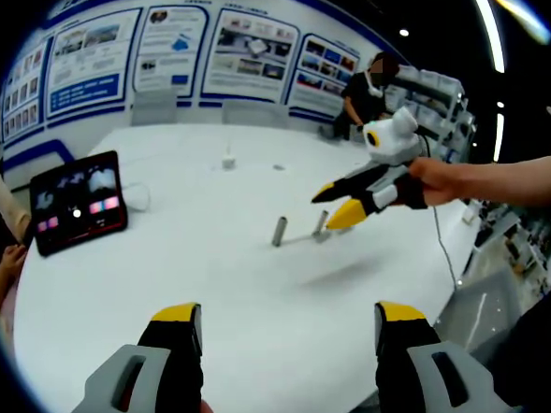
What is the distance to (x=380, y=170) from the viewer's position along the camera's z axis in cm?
26.2

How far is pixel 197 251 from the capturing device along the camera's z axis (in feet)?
0.954

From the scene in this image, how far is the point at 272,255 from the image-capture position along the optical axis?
31.9 centimetres

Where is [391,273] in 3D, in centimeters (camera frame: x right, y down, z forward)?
(23.1, 13.3, 33.2)

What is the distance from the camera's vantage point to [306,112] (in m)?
2.380

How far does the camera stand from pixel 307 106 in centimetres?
232.9

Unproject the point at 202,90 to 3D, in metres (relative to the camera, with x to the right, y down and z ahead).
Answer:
(-0.768, -1.212, 1.712)

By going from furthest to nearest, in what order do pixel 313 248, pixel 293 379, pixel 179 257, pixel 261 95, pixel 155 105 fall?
pixel 261 95
pixel 155 105
pixel 313 248
pixel 179 257
pixel 293 379

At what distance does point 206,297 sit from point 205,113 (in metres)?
2.116

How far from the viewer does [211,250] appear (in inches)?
11.78

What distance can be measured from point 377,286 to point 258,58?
89.81 inches

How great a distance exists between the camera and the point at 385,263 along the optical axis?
35.5cm

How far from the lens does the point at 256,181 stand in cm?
51.9

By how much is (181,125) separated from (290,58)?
1.728 m

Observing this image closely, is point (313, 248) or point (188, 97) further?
point (188, 97)

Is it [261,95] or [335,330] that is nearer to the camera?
[335,330]

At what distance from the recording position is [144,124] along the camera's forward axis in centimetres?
139.4

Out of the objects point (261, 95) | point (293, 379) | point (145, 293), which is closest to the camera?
point (293, 379)

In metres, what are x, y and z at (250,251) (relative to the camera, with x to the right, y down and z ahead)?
(-0.042, 0.074, 0.317)

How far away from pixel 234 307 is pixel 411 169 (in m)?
0.297

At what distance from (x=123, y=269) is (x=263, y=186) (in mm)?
375

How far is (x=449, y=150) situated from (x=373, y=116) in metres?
2.228

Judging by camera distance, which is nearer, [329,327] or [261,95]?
[329,327]
